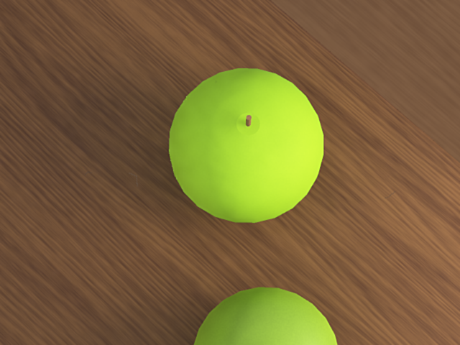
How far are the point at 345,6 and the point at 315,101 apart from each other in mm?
698

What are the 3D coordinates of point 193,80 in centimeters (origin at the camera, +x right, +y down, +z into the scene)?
(-2.0, -5.1, 56.9)

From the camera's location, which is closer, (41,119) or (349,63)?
(41,119)

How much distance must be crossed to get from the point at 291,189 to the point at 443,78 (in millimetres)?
762

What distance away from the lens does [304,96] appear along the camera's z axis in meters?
0.512

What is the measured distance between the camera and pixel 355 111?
0.566 meters

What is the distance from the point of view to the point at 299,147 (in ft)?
1.616

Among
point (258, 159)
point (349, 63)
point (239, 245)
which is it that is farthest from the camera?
point (349, 63)

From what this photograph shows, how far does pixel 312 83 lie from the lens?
0.570 metres

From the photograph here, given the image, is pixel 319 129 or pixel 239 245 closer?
pixel 319 129

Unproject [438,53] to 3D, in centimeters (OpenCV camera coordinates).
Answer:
(24.9, -14.2, 122.5)

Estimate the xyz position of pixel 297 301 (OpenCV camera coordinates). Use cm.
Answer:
(3.2, 6.1, 48.7)

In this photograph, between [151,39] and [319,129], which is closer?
[319,129]

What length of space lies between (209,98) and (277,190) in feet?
0.182

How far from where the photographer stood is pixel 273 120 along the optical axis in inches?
19.25

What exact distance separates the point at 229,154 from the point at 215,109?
0.024 m

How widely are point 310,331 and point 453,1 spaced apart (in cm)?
85.1

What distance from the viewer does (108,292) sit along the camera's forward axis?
21.18 inches

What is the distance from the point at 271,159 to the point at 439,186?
117 mm

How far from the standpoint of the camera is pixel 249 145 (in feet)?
1.592

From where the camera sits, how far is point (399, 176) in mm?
556

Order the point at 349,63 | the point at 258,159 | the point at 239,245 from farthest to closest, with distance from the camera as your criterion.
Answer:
the point at 349,63 > the point at 239,245 > the point at 258,159

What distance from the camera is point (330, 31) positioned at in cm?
123.1
